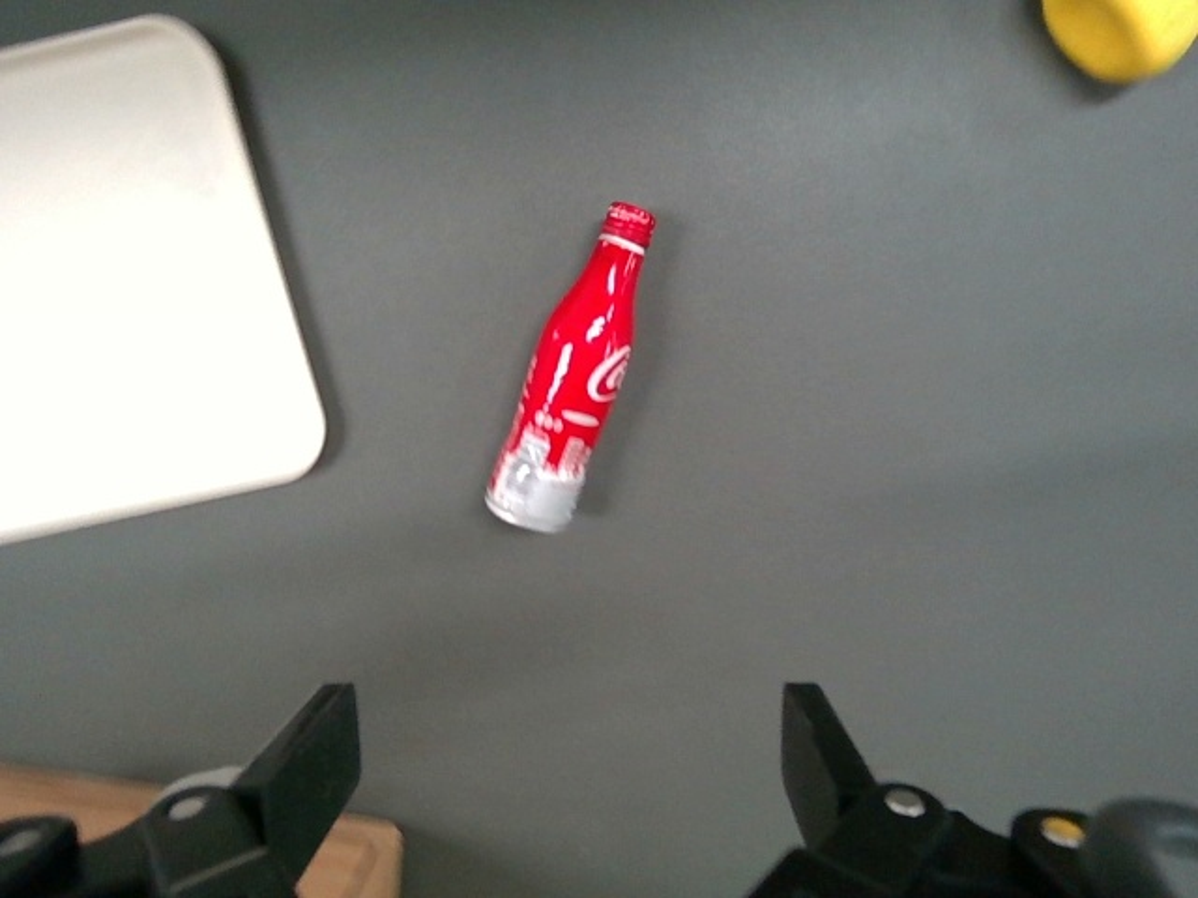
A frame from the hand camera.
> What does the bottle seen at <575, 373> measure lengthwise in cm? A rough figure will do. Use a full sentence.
From one end to the other, the bottle seen at <575, 373> is roughly 19 centimeters.
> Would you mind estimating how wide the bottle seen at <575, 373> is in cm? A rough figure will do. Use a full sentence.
The real width of the bottle seen at <575, 373> is roughly 5 centimeters.
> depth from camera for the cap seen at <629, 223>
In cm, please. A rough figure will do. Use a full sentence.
The z-distance from the camera to the cap seen at <629, 223> is 39 centimeters.
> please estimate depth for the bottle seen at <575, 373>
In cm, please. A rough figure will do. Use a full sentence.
Looking through the camera, the bottle seen at <575, 373> is about 39 centimeters away.
